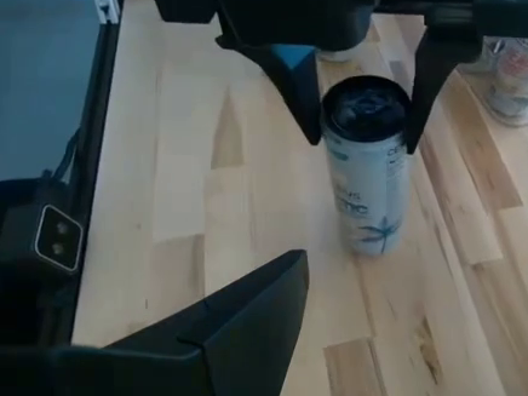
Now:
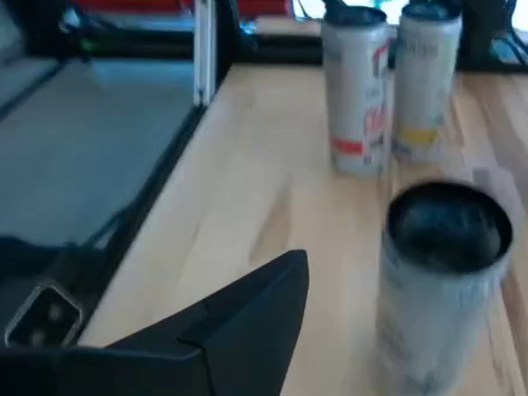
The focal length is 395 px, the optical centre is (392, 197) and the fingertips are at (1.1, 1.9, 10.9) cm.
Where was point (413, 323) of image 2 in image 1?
[365, 180]
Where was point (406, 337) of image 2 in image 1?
[360, 195]
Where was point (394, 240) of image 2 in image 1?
[332, 126]
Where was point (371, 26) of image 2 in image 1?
out of view
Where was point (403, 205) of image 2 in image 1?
[333, 98]
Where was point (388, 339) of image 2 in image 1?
[349, 198]
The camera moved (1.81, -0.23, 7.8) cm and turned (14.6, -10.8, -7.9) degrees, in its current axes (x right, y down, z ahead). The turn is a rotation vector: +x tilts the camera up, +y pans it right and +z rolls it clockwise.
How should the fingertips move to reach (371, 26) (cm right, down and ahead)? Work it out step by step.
Match in image 1: out of view, so can't triangulate
Estimated depth ≈ 30.9 cm
Right of the camera = (x - centre x) × depth / focal length = (371 - 392) × 30.9 / 395 = -1.6 cm
Down from the camera = (y - centre y) × depth / focal length = (26 - 197) × 30.9 / 395 = -13.4 cm
Offset = (right, down, depth) - fingertips = (-1.6, -13.4, 30.9) - (1.1, 1.9, 10.9) = (-2.7, -15.3, 20.0) cm
Would closing now pinch that exact spot? no
